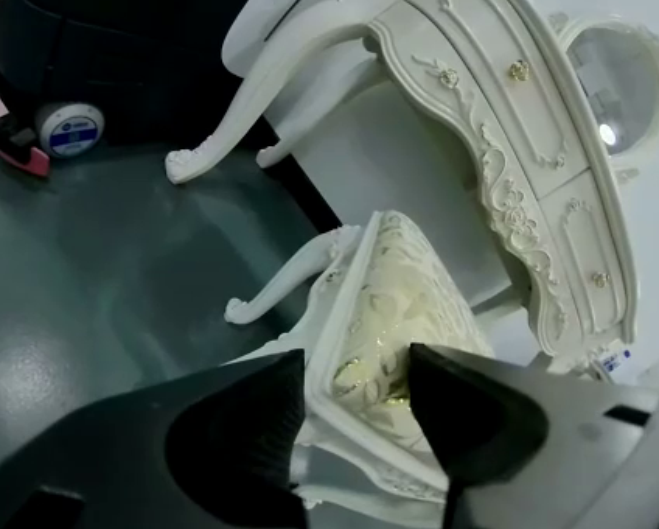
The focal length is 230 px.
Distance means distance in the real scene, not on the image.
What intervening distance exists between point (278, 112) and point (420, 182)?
402mm

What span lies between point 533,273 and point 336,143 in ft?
1.829

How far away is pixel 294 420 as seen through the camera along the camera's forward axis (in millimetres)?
88

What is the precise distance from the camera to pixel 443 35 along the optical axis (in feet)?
0.767

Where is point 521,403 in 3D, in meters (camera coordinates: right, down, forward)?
(0.043, 0.034, 0.041)

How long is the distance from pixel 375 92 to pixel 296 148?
0.275m

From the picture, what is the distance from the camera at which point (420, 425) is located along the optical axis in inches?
3.32

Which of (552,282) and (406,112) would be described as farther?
(406,112)

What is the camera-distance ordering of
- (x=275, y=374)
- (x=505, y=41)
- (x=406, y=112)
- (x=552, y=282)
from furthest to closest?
(x=406, y=112), (x=552, y=282), (x=505, y=41), (x=275, y=374)

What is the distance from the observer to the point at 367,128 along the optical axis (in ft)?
1.716

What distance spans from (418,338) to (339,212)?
0.611 metres

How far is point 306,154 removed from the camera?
24.73 inches

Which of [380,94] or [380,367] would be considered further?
[380,94]

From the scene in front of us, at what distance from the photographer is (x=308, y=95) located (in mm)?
466

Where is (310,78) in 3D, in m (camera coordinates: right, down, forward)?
(-0.053, -0.424, 0.443)

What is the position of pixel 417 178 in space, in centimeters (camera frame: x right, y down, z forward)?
(22.0, -21.5, 53.8)

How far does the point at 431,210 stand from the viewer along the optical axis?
56.5cm

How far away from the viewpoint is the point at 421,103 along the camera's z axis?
298 mm

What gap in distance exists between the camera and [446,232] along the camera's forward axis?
0.577 metres

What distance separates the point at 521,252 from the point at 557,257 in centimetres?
8.5

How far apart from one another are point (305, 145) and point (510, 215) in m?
0.543

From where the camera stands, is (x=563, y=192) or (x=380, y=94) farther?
(x=380, y=94)

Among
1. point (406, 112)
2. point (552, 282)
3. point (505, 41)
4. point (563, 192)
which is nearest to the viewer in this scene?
point (505, 41)
